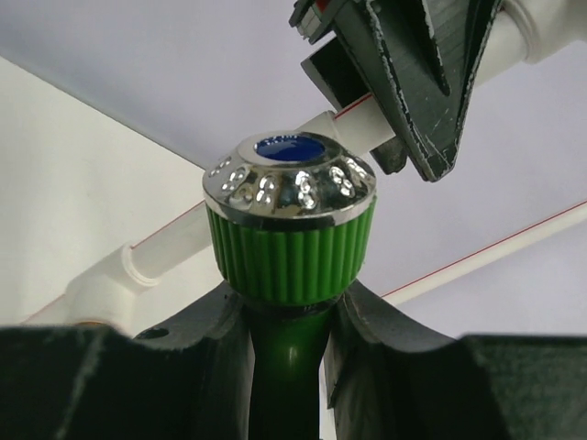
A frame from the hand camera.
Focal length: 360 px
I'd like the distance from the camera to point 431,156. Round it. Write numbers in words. Fourteen centimetres.
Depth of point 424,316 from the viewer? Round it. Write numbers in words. Seventy-five centimetres.
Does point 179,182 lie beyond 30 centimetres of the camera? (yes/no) Yes.
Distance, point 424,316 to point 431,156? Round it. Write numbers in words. Sixty-eight centimetres.
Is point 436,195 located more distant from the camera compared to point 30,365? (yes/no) Yes.
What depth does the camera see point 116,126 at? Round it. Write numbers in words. Fifty-eight centimetres.
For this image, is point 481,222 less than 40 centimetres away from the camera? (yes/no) No.
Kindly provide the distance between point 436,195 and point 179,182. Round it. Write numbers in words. Fifty centimetres.
